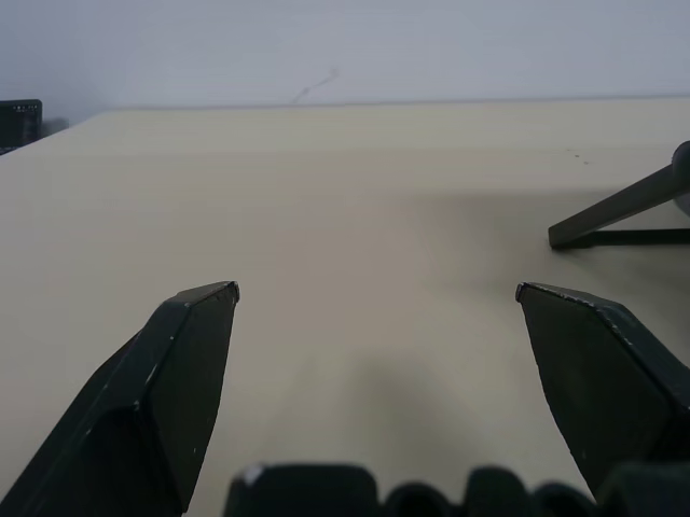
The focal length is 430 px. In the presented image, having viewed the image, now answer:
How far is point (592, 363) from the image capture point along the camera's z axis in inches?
2.90

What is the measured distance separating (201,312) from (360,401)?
3.17 inches

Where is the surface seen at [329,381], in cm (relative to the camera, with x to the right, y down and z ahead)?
(-0.6, 4.3, 14.9)

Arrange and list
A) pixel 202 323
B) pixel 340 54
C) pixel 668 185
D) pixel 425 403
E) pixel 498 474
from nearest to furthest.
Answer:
pixel 498 474, pixel 202 323, pixel 425 403, pixel 668 185, pixel 340 54

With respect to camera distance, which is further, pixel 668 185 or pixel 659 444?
pixel 668 185

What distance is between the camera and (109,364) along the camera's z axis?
6.3 centimetres

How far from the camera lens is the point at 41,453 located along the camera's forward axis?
54 millimetres

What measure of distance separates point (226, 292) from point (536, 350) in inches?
2.77

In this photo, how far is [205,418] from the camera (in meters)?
0.078

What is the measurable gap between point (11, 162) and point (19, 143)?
0.103 m

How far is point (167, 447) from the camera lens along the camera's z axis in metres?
0.063

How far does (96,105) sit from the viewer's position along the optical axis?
0.540m

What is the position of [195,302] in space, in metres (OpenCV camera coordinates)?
(-0.027, 0.008, 0.077)

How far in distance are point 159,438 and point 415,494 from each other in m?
0.037

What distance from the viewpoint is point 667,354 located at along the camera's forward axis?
0.065m

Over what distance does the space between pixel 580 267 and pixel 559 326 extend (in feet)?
0.520

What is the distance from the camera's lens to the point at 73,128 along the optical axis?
20.00 inches

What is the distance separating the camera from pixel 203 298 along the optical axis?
0.080 m

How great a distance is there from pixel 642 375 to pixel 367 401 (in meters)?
0.092

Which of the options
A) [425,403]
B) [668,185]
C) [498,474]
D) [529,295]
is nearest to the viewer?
[498,474]

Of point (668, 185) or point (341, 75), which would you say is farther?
point (341, 75)

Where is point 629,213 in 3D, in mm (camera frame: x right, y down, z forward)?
(124, -20, 183)
